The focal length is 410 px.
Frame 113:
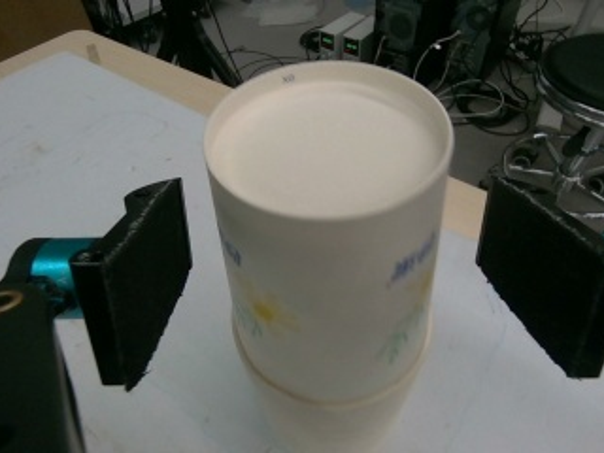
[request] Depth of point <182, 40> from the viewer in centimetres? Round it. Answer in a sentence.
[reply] I'd say 131 cm.
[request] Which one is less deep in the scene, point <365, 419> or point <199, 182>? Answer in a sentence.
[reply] Point <365, 419> is nearer the lens.
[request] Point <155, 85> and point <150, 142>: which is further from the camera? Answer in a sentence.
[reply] The more distant is point <155, 85>.
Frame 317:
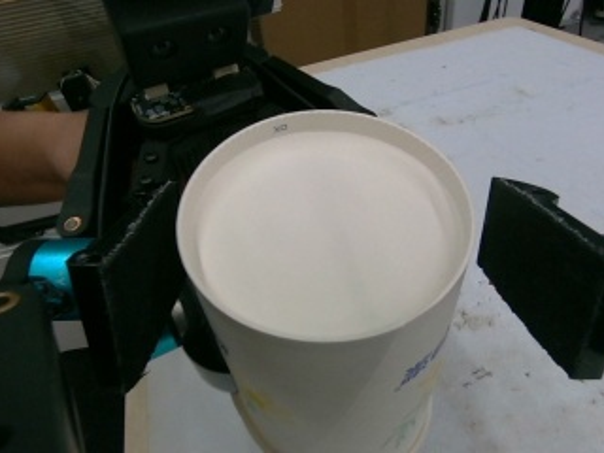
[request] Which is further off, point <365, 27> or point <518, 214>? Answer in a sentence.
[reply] That would be point <365, 27>.
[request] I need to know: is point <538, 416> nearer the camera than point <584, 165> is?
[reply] Yes.
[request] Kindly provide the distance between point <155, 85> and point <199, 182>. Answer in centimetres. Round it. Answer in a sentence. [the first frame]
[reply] It's about 21 cm.
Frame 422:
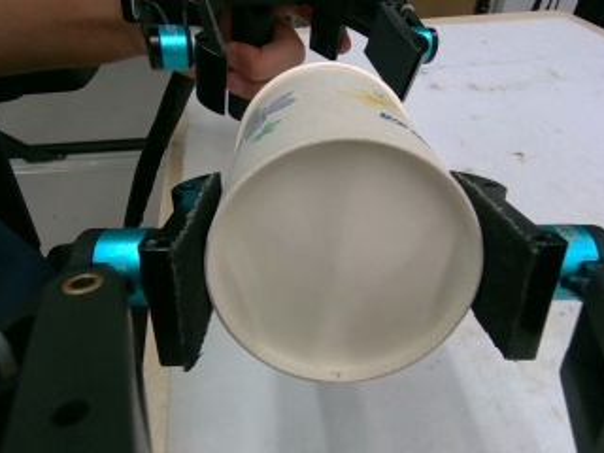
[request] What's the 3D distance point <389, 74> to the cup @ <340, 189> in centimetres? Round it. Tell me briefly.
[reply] roughly 12 cm
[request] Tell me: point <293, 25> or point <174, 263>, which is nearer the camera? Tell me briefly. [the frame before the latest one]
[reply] Closer: point <174, 263>
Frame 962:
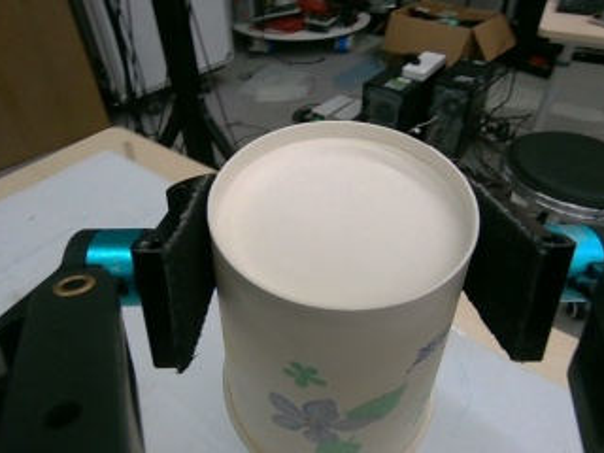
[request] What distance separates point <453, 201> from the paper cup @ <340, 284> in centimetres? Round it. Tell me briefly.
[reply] Looks like 3 cm.
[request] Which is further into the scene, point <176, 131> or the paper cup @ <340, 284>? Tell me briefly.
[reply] Looks like point <176, 131>.
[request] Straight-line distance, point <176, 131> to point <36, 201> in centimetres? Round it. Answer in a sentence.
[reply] It's about 101 cm.
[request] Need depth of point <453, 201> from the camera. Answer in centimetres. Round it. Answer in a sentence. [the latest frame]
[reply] It's 9 cm away.
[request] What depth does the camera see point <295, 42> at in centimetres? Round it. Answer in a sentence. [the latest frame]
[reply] I'd estimate 288 cm.
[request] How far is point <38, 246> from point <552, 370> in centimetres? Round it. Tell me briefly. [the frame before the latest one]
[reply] About 54 cm.
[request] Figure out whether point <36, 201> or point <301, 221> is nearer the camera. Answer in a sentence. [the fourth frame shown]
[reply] The nearer one is point <301, 221>.
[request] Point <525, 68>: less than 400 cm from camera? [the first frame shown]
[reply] Yes.
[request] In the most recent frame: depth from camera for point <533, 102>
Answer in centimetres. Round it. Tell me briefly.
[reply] Looks like 219 cm.
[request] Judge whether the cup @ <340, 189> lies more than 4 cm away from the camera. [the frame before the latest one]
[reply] Yes.
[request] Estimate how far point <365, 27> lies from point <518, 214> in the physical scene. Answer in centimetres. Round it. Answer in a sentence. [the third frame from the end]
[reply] The distance is about 189 cm.
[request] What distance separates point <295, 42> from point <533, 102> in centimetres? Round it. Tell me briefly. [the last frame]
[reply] Estimated: 159 cm.
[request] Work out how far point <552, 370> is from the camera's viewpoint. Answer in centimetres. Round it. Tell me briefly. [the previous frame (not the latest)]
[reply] Roughly 19 cm.
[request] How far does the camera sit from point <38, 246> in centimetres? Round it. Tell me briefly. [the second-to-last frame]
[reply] 50 cm or so.
